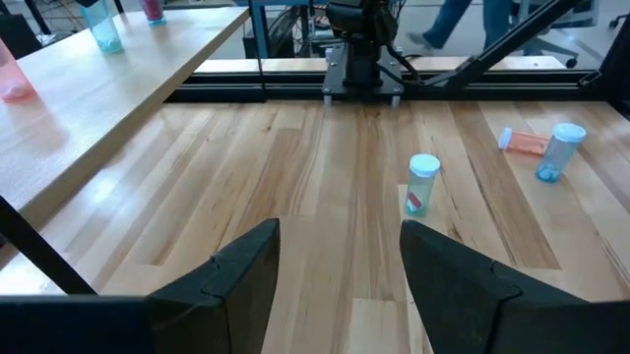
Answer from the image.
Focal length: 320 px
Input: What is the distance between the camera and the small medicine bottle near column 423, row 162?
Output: 11.5 in
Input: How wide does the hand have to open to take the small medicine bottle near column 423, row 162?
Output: 0.9 in
